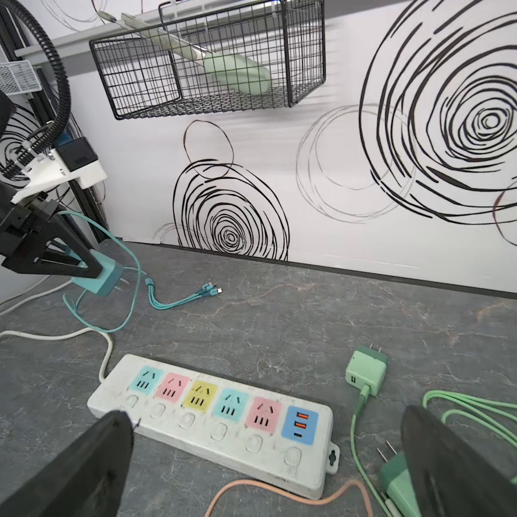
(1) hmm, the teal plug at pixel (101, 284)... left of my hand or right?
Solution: left
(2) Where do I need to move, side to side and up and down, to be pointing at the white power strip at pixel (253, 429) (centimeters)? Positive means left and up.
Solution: (1.6, -20.9)
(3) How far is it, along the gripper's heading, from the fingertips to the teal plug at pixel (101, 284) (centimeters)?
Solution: 24.6
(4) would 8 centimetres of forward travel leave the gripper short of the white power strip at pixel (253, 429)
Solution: yes
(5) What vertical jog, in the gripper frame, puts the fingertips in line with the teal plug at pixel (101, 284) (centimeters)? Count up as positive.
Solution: -10.3
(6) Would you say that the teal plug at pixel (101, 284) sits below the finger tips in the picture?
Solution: no
